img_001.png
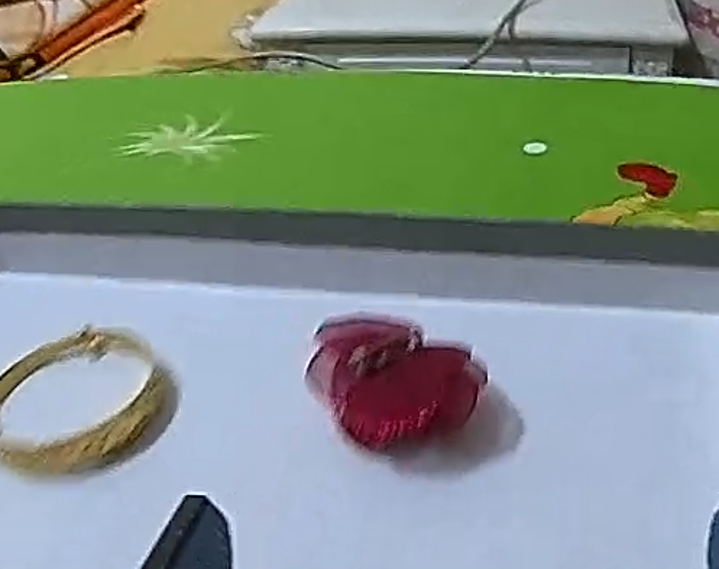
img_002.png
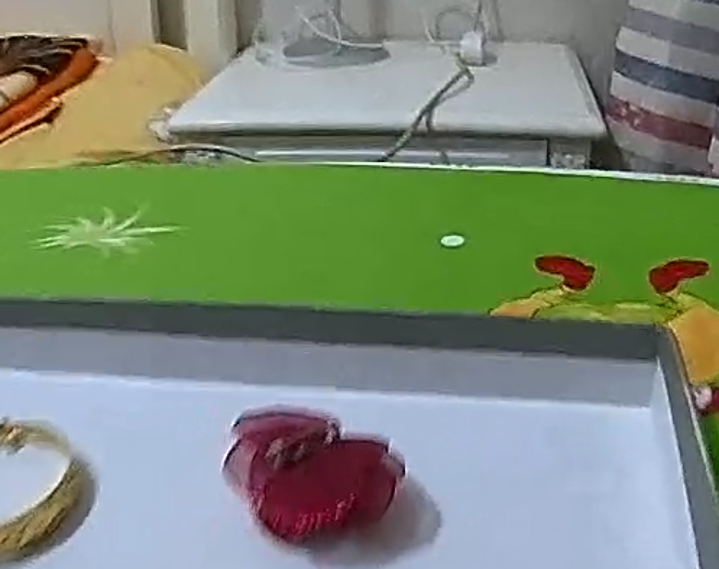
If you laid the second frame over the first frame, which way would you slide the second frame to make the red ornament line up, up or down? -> up
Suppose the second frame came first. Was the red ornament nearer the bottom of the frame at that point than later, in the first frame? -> yes
